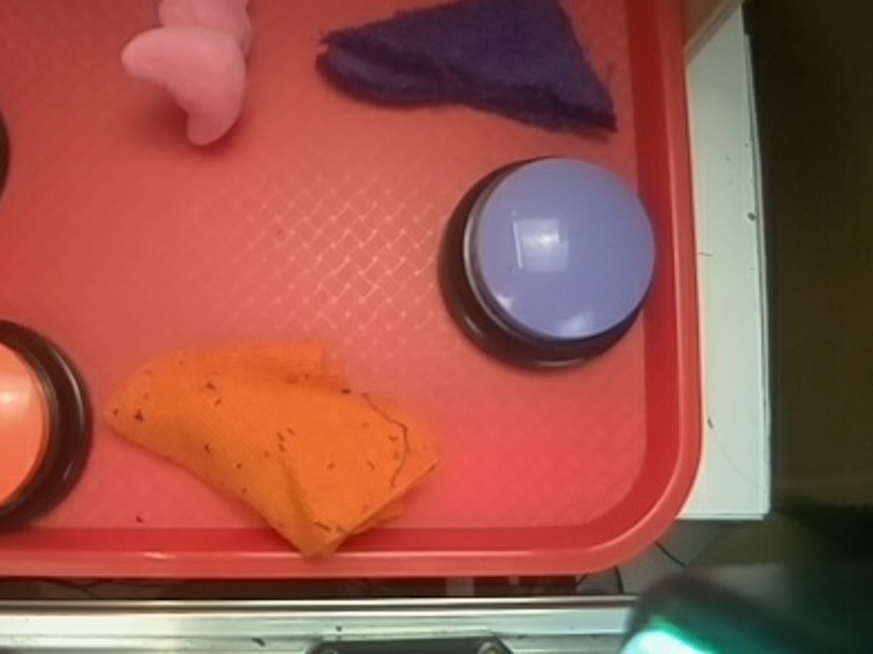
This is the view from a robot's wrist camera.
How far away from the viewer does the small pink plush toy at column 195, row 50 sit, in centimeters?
27.2 centimeters
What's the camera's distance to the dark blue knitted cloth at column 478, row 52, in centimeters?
30.5 centimeters
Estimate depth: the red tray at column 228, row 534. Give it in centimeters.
30.3 centimeters
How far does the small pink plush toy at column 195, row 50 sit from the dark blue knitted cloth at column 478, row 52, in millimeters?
118 millimeters
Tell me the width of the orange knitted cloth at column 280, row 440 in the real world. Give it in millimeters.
68 millimeters
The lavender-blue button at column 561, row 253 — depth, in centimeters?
28.3 centimeters
